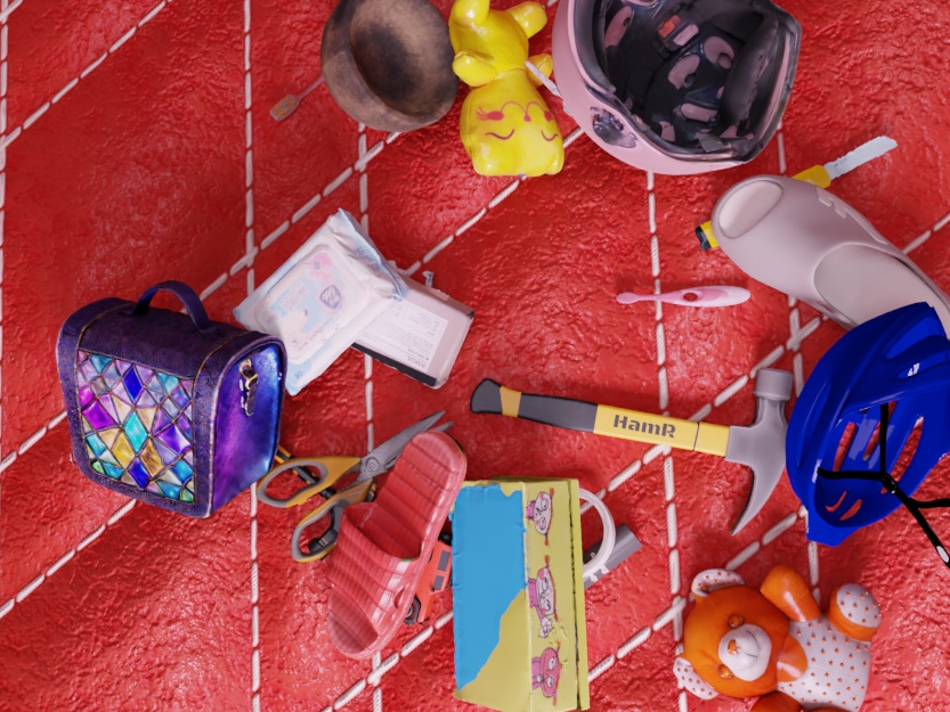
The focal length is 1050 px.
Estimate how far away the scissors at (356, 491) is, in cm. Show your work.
Edge pixels: (442, 411), (298, 562)
Physical span across the line of sight ≈ 22.1 cm
Span in the image = √((442 − 298)² + (562 − 411)²) = 209 px
Depth = focal length × physical span / span in the image = 1050 × 22.1 / 209 = 111.0 cm
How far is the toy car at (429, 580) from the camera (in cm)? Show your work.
Edge pixels: (448, 529), (410, 626)
Physical span across the line of sight ≈ 10.9 cm
Span in the image = √((448 − 410)² + (626 − 529)²) = 104 px
Depth = focal length × physical span / span in the image = 1050 × 10.9 / 104 = 110.0 cm
